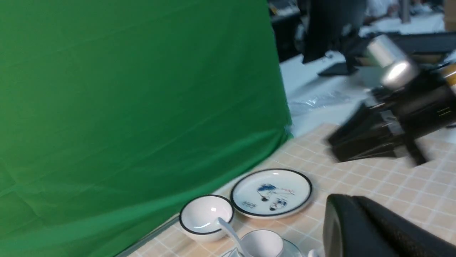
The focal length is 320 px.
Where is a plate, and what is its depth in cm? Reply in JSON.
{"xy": [271, 193], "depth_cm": 75.2}
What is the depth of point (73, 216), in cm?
61.2
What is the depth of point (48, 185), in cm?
57.6
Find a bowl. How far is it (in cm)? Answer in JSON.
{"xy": [209, 206], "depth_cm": 68.2}
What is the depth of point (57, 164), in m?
0.58
